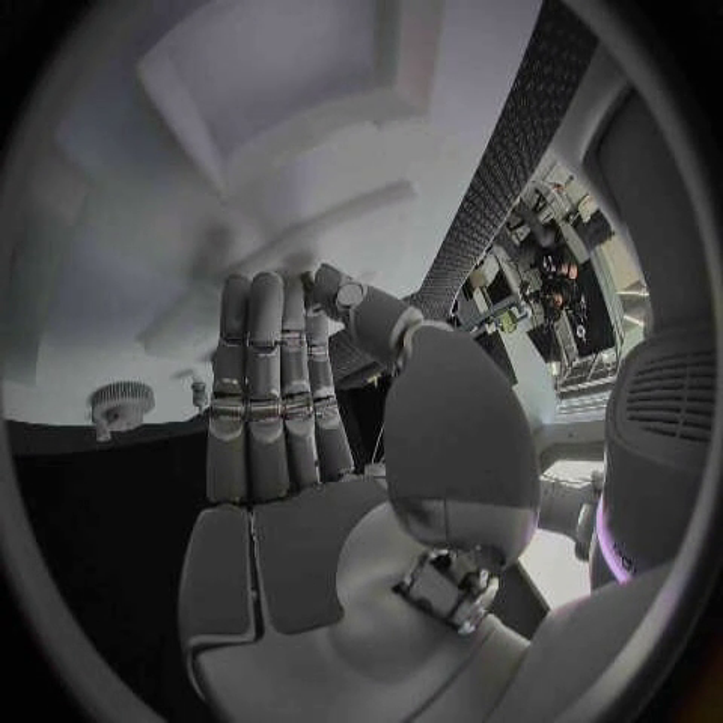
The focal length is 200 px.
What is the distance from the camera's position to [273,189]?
6.6 centimetres

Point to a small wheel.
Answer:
(121,404)

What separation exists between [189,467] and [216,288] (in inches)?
17.23

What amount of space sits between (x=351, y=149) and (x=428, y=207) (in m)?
0.071

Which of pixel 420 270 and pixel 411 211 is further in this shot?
pixel 420 270

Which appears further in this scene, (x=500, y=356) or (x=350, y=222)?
(x=500, y=356)

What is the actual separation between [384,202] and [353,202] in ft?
0.058

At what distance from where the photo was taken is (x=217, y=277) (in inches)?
3.45

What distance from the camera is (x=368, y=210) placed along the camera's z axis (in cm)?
9.5

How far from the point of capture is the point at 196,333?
0.351 feet

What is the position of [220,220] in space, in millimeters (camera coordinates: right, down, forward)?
(-56, -46, 65)

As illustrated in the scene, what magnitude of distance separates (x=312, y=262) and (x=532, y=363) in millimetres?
3999

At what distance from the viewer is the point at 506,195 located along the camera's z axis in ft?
0.450

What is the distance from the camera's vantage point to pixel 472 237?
193 millimetres

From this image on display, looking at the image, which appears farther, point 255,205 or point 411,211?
point 411,211

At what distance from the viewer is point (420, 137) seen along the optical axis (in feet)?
0.222

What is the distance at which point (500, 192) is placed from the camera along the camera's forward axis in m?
0.131

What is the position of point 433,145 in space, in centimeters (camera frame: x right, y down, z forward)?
(3.7, -8.3, 7.3)
